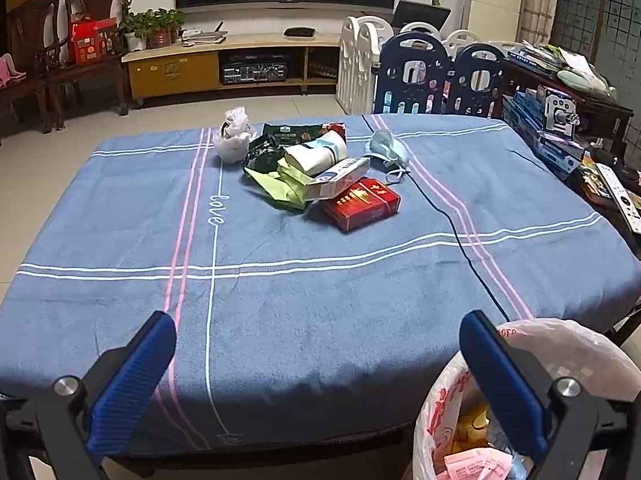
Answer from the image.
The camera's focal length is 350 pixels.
Which is more close to camera, the tabletop at <308, 283> or the red flat carton at <359, 204>?
[1] the tabletop
[2] the red flat carton
1
Would you mind estimating how wide the red flat carton at <359, 204> is?
[1] 3.3 inches
[2] 2.2 inches
2
Tell me which of the green foil wrapper at <281, 187> and the light blue face mask at <389, 151> is more distant from the lens.
[1] the light blue face mask
[2] the green foil wrapper
1
Tell me how far into the scene the white crumpled tissue at <232, 136> sits, measured from the camera.
[1] 19.9 inches
[2] 31.6 inches
1
